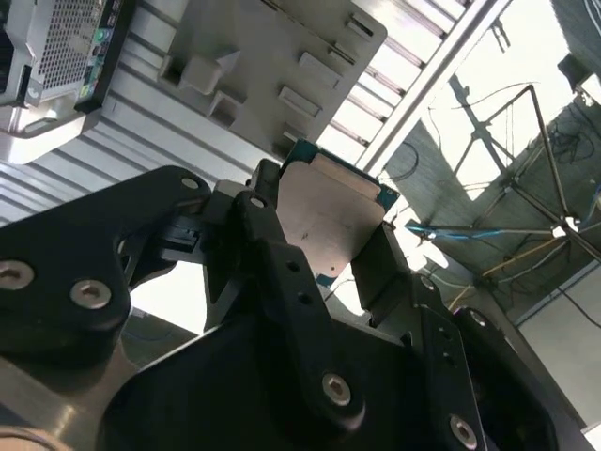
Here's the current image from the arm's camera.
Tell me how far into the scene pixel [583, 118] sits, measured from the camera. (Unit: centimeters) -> 130.2 centimeters.
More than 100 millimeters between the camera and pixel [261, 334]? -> no
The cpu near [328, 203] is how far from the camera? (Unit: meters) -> 0.138 meters or so.
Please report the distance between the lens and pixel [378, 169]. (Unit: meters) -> It's roughly 0.532 meters from the lens.
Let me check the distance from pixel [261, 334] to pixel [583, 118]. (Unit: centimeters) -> Around 164.1 centimeters, point to point.
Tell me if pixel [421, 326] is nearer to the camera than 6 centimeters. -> no
